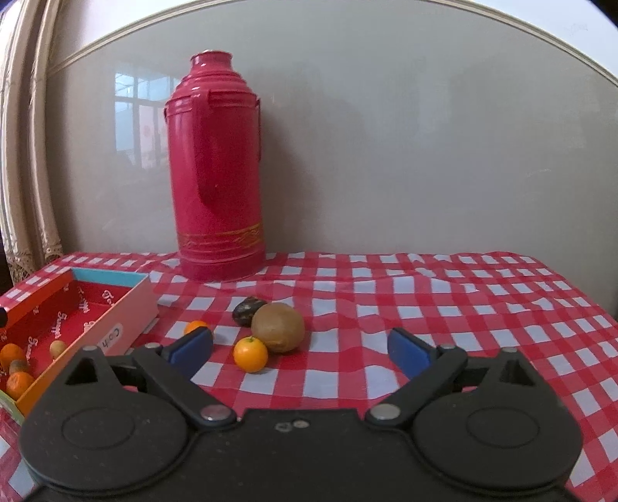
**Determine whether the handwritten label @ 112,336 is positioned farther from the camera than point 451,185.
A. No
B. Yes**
A

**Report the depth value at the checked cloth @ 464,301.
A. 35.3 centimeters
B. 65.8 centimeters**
A

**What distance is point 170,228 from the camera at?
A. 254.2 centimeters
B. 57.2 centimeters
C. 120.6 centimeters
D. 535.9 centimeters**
B

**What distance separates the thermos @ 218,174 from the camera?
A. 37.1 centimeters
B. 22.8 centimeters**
A

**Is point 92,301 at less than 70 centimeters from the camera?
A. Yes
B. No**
A

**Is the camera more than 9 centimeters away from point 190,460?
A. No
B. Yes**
A

